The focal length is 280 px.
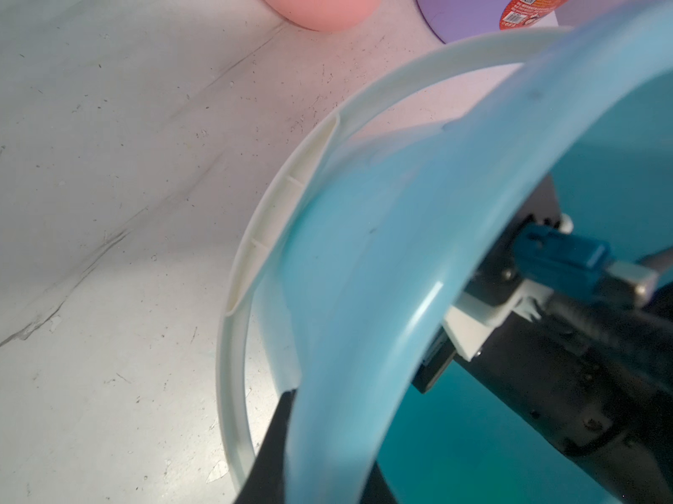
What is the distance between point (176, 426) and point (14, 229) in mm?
181

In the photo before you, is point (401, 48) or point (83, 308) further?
point (401, 48)

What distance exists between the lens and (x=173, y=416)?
21.7 centimetres

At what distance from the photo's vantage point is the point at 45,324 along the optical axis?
192 mm

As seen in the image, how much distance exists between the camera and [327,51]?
299 mm

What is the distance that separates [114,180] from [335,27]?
0.848 ft

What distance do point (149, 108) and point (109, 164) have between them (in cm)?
5.5

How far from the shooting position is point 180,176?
23.4cm

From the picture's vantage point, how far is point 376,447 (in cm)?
6.5

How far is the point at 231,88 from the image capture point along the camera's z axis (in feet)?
0.84

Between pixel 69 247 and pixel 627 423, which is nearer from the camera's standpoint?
pixel 627 423

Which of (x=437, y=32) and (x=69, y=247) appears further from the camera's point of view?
(x=437, y=32)

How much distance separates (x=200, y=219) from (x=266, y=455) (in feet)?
0.69

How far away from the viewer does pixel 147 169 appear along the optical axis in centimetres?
22.5

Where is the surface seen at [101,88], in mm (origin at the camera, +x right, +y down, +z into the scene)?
(-191, -124, 217)

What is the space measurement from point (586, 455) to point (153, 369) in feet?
0.86

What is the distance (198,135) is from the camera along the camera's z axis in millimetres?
242

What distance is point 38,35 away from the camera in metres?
0.20

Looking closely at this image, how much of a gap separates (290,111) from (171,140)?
112mm

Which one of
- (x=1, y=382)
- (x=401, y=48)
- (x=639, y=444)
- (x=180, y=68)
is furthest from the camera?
(x=401, y=48)

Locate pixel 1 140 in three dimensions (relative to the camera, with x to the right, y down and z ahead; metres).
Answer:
(-0.245, -0.077, 0.190)

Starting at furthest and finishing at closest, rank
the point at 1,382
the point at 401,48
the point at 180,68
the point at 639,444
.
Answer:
the point at 401,48 > the point at 180,68 > the point at 1,382 > the point at 639,444

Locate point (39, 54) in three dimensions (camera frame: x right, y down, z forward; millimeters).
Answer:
(-230, -143, 203)
